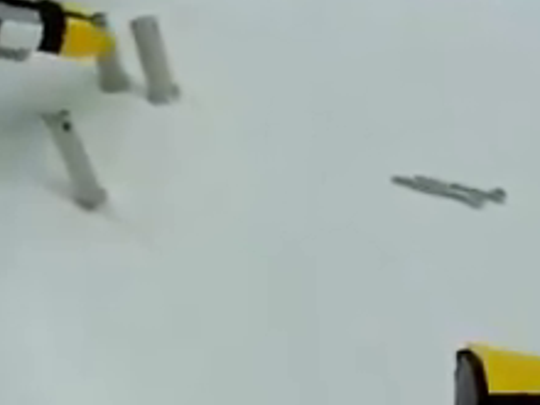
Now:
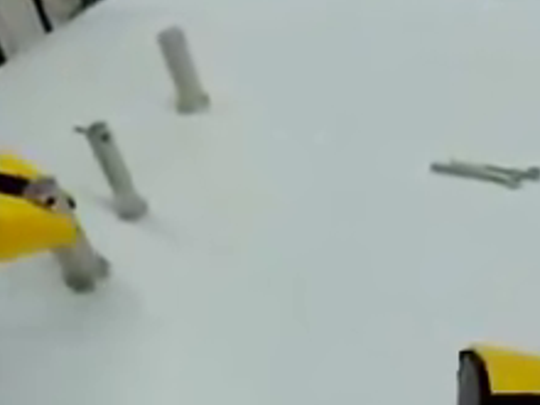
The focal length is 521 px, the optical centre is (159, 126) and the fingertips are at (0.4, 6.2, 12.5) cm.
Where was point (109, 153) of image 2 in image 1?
[70, 141]
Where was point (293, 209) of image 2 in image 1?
[253, 212]
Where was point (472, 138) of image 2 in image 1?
[444, 154]
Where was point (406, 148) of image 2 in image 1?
[373, 158]
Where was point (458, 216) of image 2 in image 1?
[423, 233]
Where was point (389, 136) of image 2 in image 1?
[359, 143]
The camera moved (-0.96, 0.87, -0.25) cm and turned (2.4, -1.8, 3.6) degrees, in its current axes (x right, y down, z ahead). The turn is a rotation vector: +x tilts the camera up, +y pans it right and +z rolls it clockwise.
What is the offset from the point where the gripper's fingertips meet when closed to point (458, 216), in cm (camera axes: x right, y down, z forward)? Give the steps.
Match in image 1: (423, 233)
Lens distortion: too large to triangulate
Estimated depth ≈ 22.0 cm
Right of the camera ≈ 14.4 cm
Down from the camera ≈ 4.4 cm
Offset = (right, down, depth) - fingertips = (14.4, 4.4, 22.0) - (0.4, 6.2, 12.5) = (14.0, -1.8, 9.5) cm
Between the fingers? no
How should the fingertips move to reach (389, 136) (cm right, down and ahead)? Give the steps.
Match in image 1: (359, 143)
Lens distortion: large, but it mostly cancels out here
Without the rotation = (359, 143) rotated by (-2.4, 1.8, -3.6) degrees = (380, 152)
Parallax in y = 152 - 136 = 16 px
Pixels from centre = 152 - 126 = 26 px
Depth = (focal length * move down - pixels from centre * move ahead) / parallax = (521 * 0.87 - 26 * (-0.25)) / 16 = (453.27 - (-6.5)) / 16 = 459.77 / 16 = 28.7 cm
Right of the camera ≈ 13.6 cm
Down from the camera ≈ 0.6 cm
Offset = (right, down, depth) - fingertips = (13.6, 0.6, 28.7) - (0.4, 6.2, 12.5) = (13.2, -5.6, 16.2) cm
Between the fingers? no
